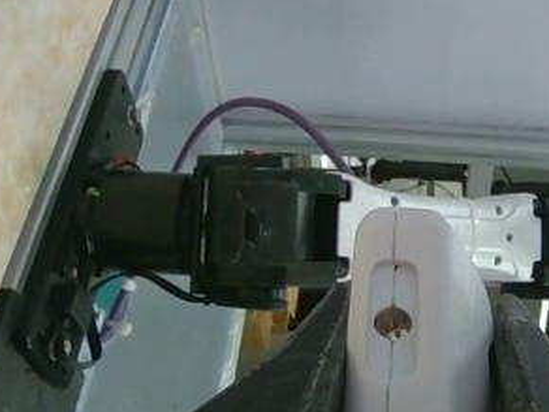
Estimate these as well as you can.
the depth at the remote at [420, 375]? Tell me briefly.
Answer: Roughly 104mm.
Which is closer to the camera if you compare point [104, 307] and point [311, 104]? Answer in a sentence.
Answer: The closer one is point [104, 307].
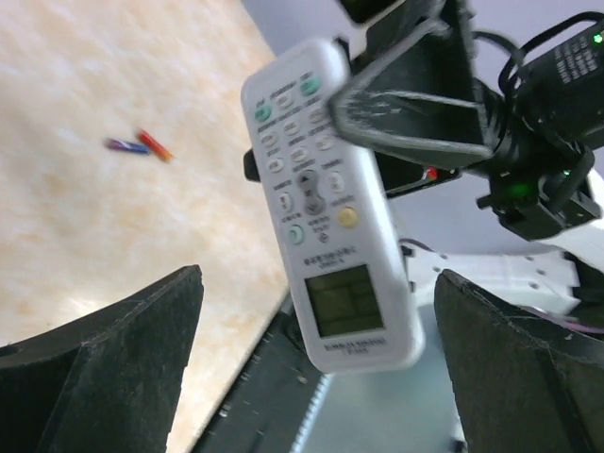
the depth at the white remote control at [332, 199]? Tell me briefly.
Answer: Roughly 157mm.
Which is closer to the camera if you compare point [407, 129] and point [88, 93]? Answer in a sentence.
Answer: The closer one is point [407, 129].
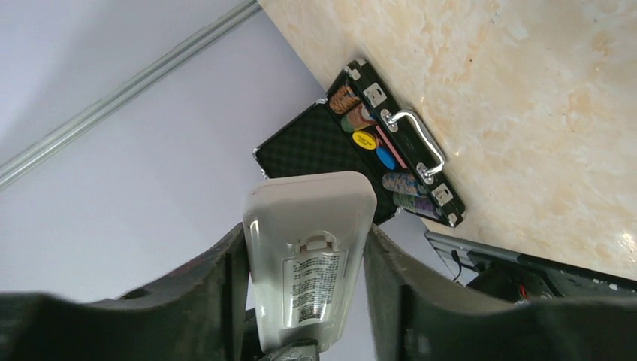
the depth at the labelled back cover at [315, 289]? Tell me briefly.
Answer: Roughly 135mm.
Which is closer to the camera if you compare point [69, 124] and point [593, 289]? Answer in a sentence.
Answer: The closer one is point [593, 289].
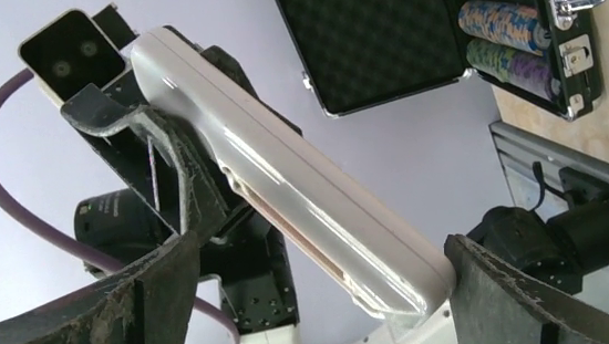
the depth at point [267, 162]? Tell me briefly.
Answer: Roughly 140mm.
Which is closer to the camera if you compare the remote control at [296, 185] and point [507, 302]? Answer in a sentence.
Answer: The closer one is point [507, 302].
